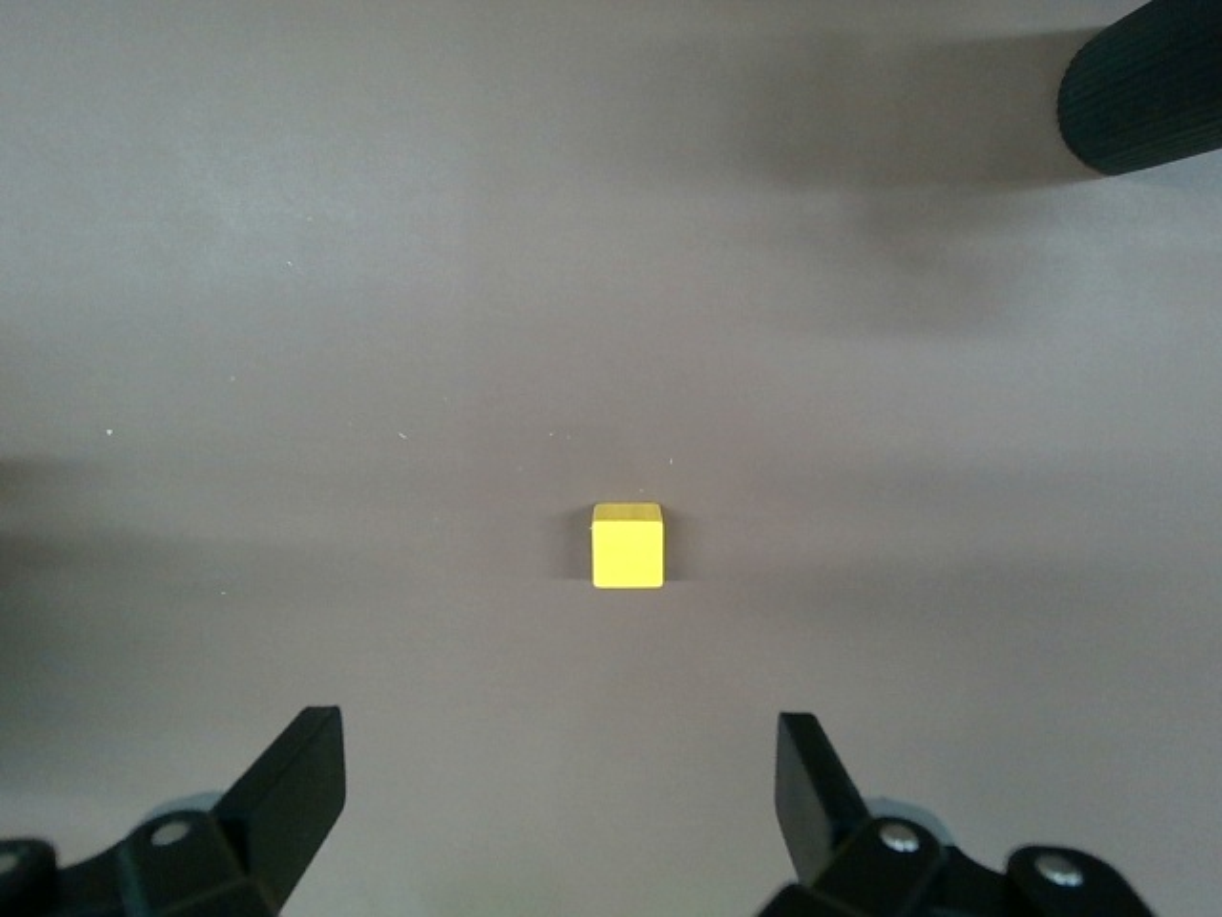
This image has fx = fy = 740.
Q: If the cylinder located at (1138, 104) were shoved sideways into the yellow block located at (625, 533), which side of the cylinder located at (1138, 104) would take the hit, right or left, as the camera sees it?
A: Left
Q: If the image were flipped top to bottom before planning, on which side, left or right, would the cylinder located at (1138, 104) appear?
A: Right
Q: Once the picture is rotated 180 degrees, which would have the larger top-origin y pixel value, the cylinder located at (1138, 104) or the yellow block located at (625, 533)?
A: The cylinder
